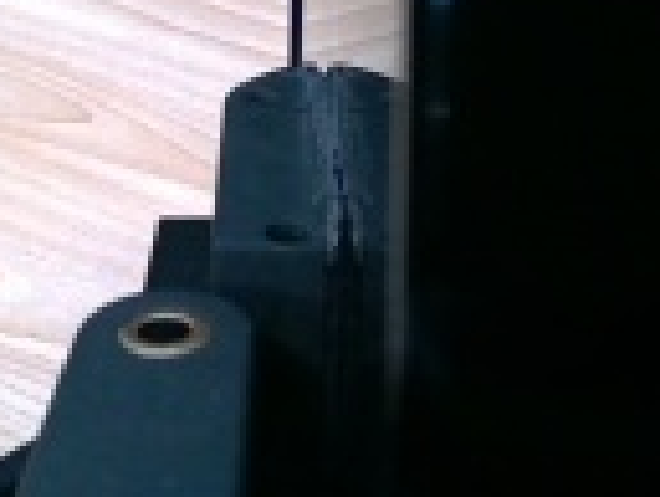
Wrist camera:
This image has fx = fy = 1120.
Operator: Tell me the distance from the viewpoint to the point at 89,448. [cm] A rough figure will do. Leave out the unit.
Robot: 7
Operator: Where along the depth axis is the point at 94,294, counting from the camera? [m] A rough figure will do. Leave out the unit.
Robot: 0.29
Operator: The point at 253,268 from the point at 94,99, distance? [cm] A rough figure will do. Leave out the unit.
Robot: 27
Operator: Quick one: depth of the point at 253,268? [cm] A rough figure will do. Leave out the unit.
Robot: 9
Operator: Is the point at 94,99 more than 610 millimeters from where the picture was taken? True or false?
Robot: false
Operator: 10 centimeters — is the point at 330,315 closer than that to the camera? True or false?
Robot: true
